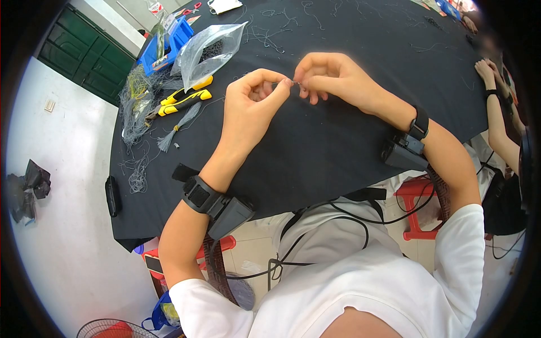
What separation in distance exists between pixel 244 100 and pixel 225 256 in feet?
3.50

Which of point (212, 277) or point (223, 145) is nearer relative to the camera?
point (223, 145)

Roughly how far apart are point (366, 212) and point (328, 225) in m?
0.10

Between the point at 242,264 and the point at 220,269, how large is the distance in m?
0.78

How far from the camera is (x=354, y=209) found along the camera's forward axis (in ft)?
1.16

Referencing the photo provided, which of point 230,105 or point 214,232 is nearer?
point 230,105

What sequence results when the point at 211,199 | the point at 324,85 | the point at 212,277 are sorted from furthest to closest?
the point at 212,277, the point at 211,199, the point at 324,85

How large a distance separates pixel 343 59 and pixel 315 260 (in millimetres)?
334

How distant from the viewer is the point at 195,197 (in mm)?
185

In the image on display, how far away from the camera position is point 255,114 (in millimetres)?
174

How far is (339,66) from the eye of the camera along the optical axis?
0.547 ft

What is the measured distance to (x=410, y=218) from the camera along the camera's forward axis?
666 mm

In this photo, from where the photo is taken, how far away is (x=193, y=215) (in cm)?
19.4

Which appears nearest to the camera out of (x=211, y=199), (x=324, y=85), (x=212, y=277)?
(x=324, y=85)

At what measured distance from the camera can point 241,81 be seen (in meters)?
0.18

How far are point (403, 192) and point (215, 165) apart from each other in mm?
954

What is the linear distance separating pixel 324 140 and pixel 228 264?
106.3cm

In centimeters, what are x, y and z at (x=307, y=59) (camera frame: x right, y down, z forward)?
(4.7, -14.0, 18.2)

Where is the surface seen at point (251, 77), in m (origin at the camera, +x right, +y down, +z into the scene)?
(-0.022, -0.108, 0.180)

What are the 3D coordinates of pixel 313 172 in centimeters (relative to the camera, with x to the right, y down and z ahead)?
(5.7, 0.4, 22.2)

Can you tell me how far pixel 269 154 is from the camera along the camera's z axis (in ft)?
0.79

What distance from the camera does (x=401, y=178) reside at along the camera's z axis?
0.67m
